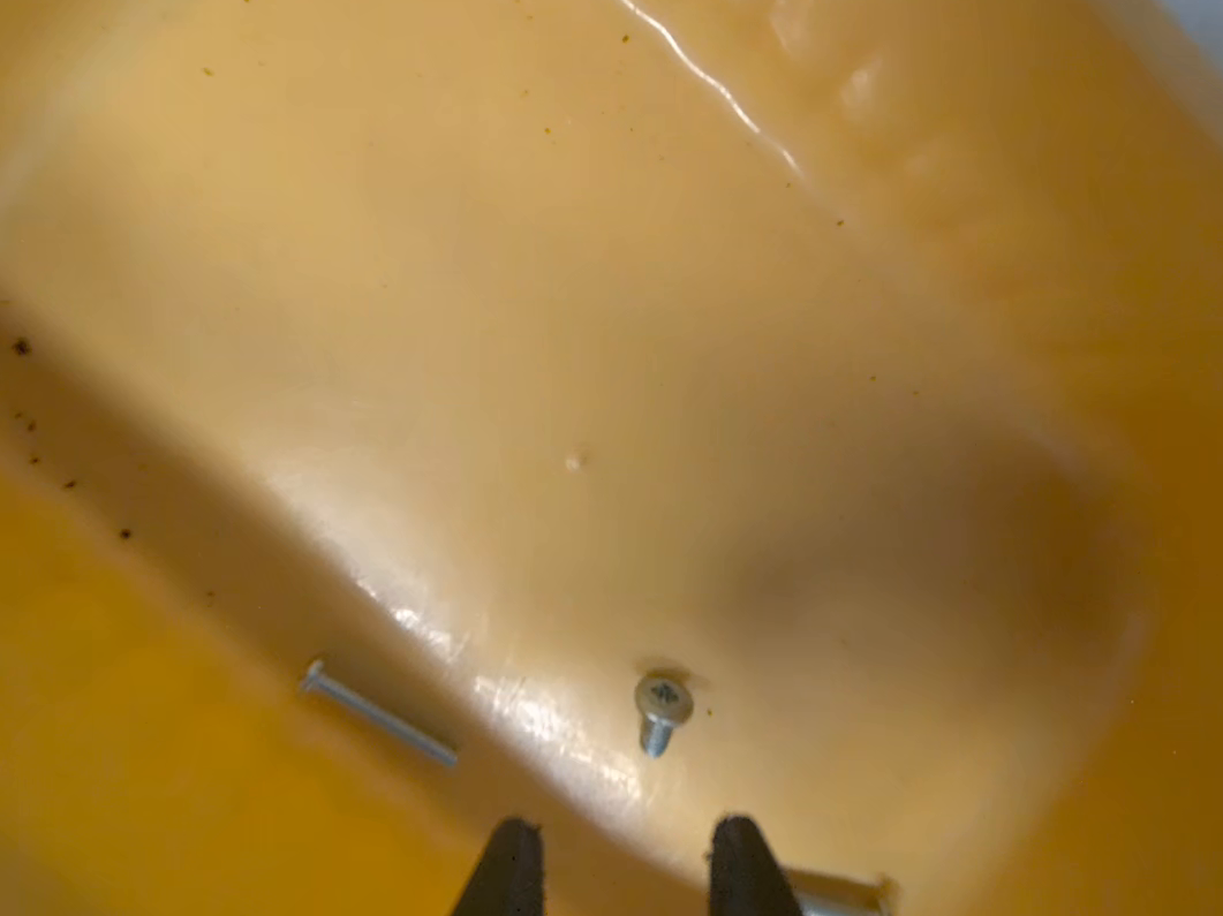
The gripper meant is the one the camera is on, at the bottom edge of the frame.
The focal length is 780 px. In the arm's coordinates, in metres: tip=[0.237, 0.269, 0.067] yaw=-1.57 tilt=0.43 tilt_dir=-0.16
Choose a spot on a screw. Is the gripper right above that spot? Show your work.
Screw: at (659, 698)
Where the gripper would land: (566, 693)
Gap right in the image: about 0.019 m
Gap up in the image: about -0.001 m
Image right, in the arm's axes = (cos(yaw), sin(yaw)) = (cos(-1.57), sin(-1.57)) = (0.001, -1.000)
Image up, in the arm's axes = (-sin(yaw), cos(yaw)) = (1.000, 0.001)
Move = gap right * image right + gap up * image up = 0.019 * (0.001, -1.000) + (-0.001) * (1.000, 0.001) = (-0.001, -0.019) m
New position = tip + move = (0.237, 0.269) + (-0.001, -0.019) = (0.236, 0.250) m
Length of the move = sqrt((-0.001)^2 + (-0.019)^2) = 0.019 m
Lined up (within 0.02 m)? 0.019 < 0.02, so yes
